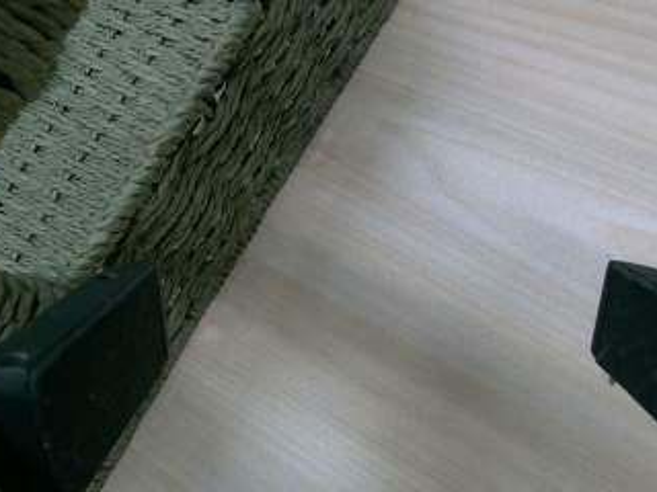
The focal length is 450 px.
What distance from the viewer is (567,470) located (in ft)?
0.437

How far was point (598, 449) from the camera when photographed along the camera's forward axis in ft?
0.436

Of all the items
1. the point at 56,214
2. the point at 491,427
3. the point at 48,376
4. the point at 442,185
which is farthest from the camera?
the point at 56,214

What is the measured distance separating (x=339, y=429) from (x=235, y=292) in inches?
2.41

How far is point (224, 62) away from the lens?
0.356 ft

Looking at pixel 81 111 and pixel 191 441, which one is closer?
pixel 191 441

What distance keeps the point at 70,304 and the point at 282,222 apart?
104 mm

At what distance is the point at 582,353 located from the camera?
0.458 ft

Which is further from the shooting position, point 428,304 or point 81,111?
point 81,111

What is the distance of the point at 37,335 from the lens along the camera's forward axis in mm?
61

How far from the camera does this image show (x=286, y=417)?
0.153 m

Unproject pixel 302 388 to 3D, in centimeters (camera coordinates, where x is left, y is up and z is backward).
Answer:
(0.9, -4.9, -15.4)

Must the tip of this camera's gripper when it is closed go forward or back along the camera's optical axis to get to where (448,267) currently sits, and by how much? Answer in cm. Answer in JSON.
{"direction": "forward", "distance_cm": 4.2}

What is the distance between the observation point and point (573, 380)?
5.45 inches

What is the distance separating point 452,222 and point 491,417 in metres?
0.066

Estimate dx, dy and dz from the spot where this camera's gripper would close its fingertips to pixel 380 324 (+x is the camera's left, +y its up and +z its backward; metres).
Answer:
(-0.006, -0.019, -0.042)

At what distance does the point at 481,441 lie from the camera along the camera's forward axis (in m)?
0.139

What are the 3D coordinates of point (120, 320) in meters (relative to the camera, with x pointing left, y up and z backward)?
(0.033, -0.012, -0.072)

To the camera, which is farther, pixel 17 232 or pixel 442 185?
pixel 17 232

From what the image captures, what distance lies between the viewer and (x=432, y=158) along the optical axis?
0.536 feet

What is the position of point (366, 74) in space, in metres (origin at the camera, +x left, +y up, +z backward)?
(-0.015, 0.068, -0.176)

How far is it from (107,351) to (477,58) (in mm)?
162

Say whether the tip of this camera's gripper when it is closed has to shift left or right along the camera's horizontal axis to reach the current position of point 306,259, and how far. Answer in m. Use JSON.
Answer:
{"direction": "left", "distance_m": 0.019}

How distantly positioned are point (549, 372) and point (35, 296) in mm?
142

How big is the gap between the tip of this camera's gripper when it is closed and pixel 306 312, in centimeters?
5.4

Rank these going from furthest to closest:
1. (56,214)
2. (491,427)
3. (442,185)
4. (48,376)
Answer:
(56,214)
(442,185)
(491,427)
(48,376)

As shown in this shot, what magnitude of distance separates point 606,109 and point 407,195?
7.7 centimetres
